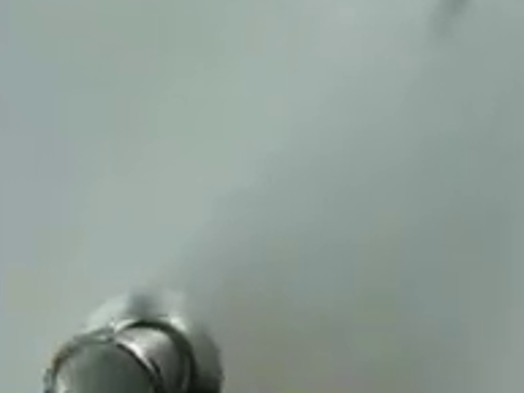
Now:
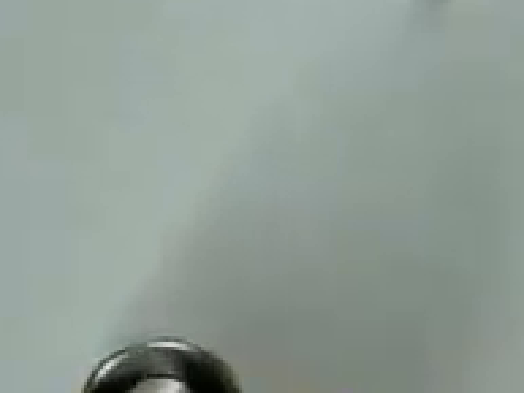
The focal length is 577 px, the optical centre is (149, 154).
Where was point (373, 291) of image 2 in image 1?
[366, 278]
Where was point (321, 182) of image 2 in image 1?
[326, 167]
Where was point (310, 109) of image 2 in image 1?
[323, 96]
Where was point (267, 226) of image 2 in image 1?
[269, 202]
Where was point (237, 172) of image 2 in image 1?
[246, 146]
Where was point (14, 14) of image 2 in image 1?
out of view
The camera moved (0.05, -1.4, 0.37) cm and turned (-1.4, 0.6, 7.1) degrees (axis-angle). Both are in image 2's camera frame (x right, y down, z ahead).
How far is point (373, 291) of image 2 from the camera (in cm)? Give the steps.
Same point in image 1: (366, 278)
Lens distortion: too large to triangulate
Estimated depth ≈ 14.2 cm
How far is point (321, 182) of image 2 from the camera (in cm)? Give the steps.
Same point in image 1: (326, 167)
Lens distortion: too large to triangulate
Estimated depth ≈ 15.1 cm
